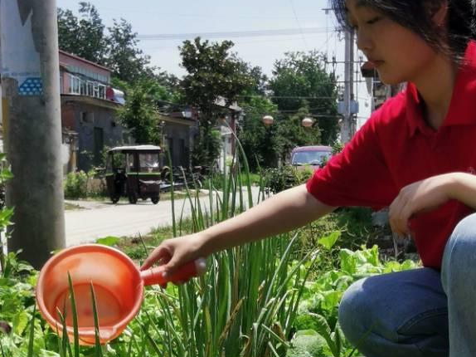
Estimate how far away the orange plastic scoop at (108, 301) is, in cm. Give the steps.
Endpoints: (36, 281), (167, 281)
Actual span ≈ 30.2 cm
Apparent span = 167 - 36 = 131 px
Focal length ≈ 800 px
Distance from the camera = focal length × actual span / apparent span = 800 × 30.2 / 131 = 184.4 cm
